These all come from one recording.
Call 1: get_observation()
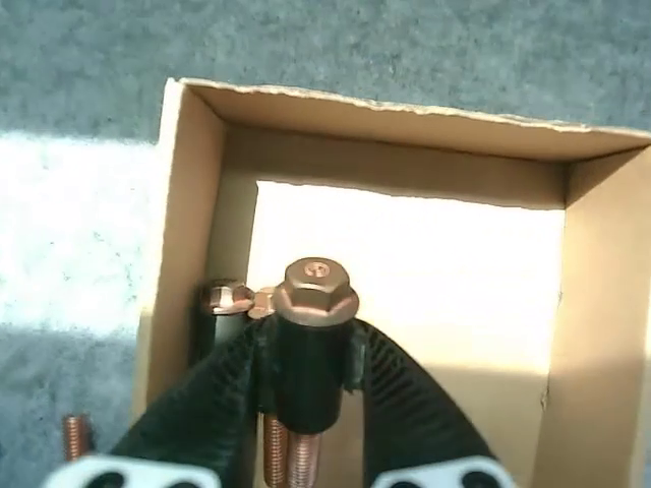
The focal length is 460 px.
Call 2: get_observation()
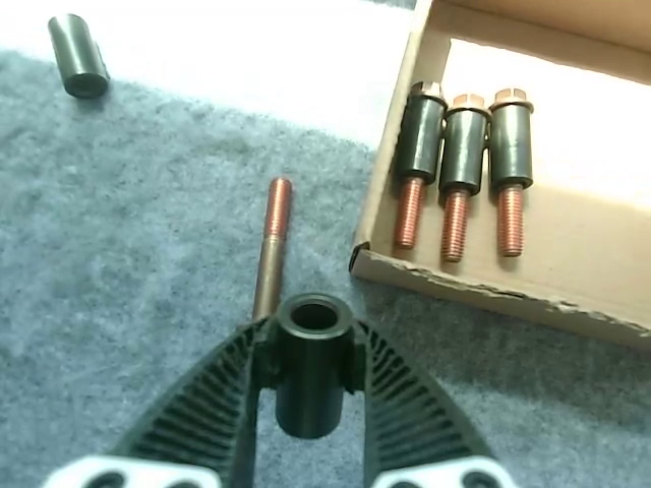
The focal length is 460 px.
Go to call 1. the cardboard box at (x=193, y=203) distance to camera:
6 inches.
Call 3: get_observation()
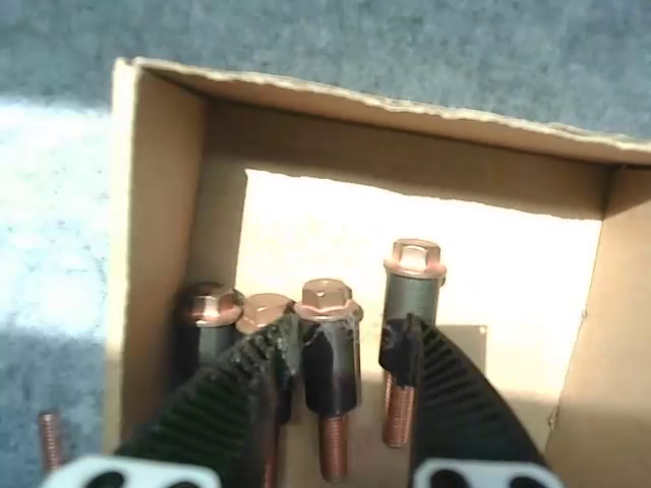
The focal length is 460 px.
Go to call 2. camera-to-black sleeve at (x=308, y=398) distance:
5 inches.
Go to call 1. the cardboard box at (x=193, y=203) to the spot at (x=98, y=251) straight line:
2 inches.
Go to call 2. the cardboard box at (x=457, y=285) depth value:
6 inches.
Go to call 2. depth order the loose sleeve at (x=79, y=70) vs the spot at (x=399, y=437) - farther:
The loose sleeve at (x=79, y=70).
